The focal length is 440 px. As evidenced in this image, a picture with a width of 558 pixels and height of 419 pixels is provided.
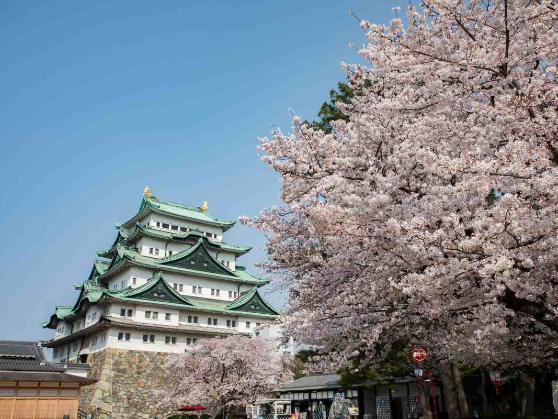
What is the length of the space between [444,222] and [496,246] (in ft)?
4.42

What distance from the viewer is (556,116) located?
7.46m

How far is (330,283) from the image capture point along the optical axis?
1319 cm

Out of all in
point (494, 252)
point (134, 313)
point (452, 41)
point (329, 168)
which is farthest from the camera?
point (134, 313)

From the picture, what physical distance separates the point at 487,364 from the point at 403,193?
37.8ft

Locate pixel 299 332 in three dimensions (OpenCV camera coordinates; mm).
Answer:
(703, 4225, 15012)

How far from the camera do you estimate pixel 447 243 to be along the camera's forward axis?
7.34 m

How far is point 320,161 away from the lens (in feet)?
43.1

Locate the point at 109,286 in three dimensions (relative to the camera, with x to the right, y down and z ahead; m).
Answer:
(-18.62, 8.45, 47.85)

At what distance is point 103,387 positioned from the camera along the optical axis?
34044 mm

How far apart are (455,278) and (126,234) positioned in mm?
46066

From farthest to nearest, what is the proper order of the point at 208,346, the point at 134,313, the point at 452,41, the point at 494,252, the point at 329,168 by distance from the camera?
the point at 134,313, the point at 208,346, the point at 329,168, the point at 452,41, the point at 494,252

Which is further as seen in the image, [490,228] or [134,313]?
[134,313]

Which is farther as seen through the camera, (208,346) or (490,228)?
(208,346)

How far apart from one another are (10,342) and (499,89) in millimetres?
28950

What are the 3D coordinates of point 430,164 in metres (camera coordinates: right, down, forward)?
(2.60, -0.77, 7.45)

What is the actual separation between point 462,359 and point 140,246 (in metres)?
37.9

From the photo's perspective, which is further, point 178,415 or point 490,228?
point 178,415

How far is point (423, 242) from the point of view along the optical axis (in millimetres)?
8290

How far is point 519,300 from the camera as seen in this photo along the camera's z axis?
8.77 meters

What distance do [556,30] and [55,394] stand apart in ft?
89.5

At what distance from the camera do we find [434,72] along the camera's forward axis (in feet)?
32.6

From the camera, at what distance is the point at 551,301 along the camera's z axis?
8790 millimetres
